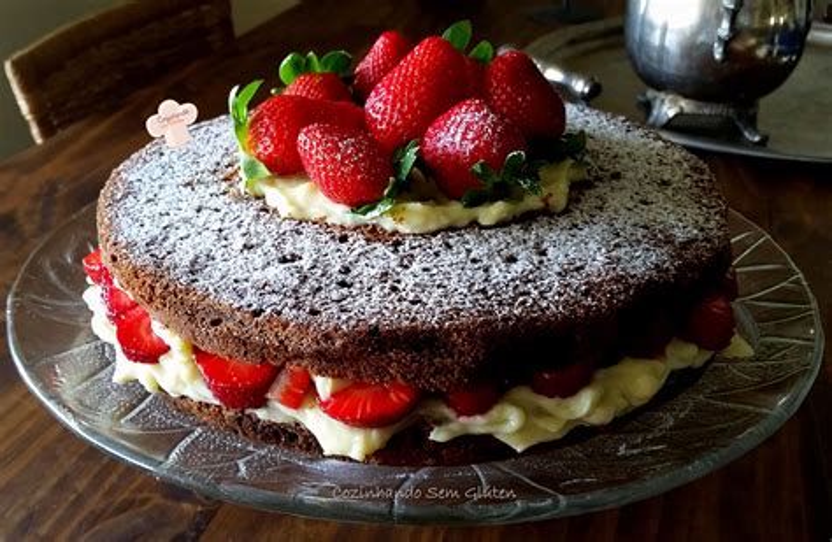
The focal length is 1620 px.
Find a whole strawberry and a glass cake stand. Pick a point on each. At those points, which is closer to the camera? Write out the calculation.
Whole strawberry: pixel (416, 93), depth ≈ 64.4 cm
Glass cake stand: pixel (429, 493), depth ≈ 55.9 cm
Comparison: 55.9 < 64.4
Closer to the camera: glass cake stand
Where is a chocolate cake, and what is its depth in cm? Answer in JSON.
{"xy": [409, 278], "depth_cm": 60.0}
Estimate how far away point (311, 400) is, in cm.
60.4
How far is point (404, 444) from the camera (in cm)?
60.2
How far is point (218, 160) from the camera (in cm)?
70.7
